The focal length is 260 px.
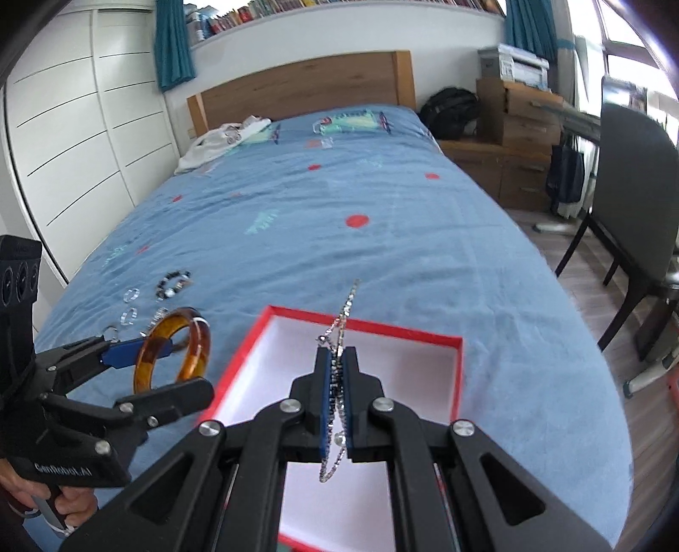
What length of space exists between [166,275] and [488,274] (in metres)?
0.534

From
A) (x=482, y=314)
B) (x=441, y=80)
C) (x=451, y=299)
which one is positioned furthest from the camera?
(x=441, y=80)

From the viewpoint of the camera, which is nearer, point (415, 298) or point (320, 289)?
point (415, 298)

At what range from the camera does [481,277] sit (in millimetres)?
308

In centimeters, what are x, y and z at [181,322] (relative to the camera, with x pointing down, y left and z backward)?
(2.6, 10.6, -15.6)

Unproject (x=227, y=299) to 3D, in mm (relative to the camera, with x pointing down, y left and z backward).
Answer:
(20, 156, -351)

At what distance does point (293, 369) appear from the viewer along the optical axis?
26.3cm

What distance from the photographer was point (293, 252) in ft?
1.366

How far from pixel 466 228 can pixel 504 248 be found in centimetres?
7.7

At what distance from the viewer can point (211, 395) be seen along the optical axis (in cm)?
11.6

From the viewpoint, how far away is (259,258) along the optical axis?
418mm

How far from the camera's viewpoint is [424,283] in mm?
316

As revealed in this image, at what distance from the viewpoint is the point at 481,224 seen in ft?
1.353

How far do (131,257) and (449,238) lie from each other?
28.90 inches

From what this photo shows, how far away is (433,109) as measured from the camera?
47.37 inches

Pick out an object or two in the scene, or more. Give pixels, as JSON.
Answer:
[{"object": "silver chain necklace", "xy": [339, 331]}]

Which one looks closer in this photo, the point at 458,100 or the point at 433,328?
the point at 433,328

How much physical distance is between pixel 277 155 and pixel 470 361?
40.26 inches
